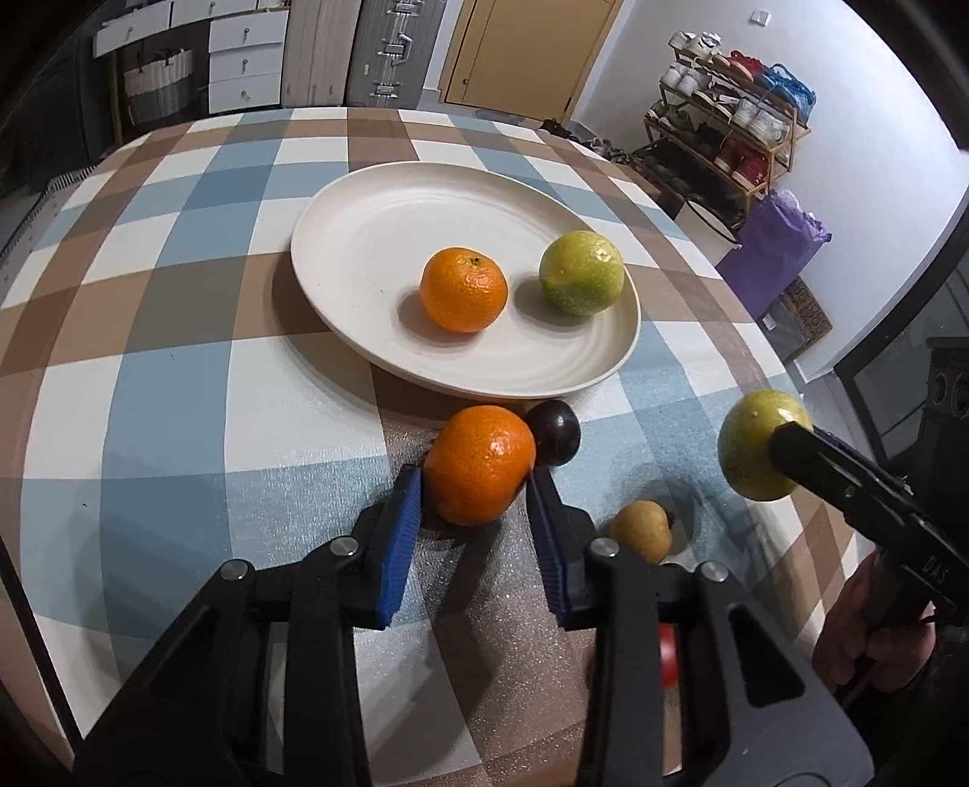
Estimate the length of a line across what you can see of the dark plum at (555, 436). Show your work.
Physical size: about 2.7 cm
Edges: (546, 400), (563, 464)
Apparent size = sqrt((563 - 546)^2 + (464 - 400)^2) = 66 px
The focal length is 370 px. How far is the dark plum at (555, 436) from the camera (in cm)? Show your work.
Depth = focal length * physical size / apparent size = 370 * 2.7 / 66 = 15.1 cm
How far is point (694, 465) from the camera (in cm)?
18.4
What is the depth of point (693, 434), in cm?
19.6
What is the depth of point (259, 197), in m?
0.209
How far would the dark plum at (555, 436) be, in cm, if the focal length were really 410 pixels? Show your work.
Depth = focal length * physical size / apparent size = 410 * 2.7 / 66 = 16.8 cm
